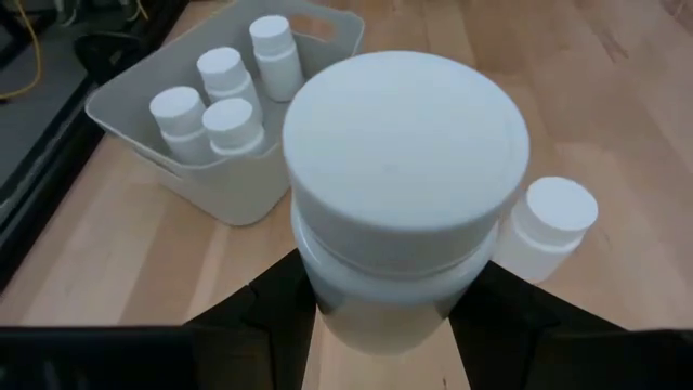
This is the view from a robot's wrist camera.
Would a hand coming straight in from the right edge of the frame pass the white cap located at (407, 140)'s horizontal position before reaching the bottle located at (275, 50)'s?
yes
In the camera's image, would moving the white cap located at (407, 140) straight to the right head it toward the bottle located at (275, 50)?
no
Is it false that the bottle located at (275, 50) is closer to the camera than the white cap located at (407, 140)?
yes
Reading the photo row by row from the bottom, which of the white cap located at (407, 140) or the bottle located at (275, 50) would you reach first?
the white cap
